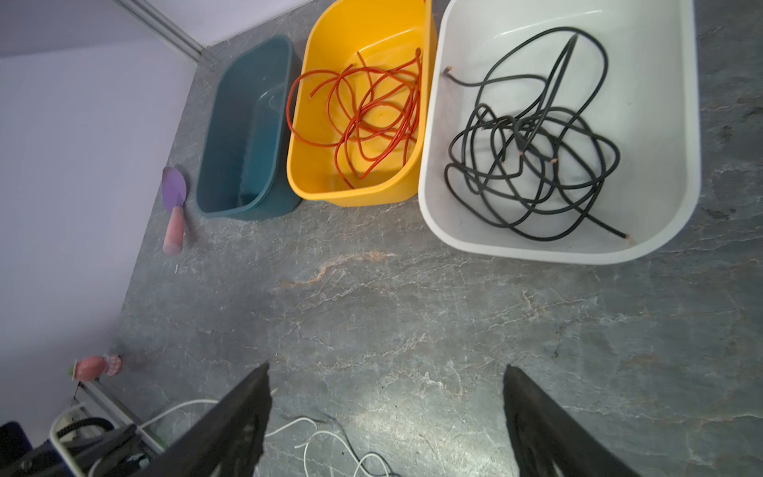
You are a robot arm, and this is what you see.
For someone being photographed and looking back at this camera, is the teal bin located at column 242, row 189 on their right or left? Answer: Right
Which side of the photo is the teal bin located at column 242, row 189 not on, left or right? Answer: Right
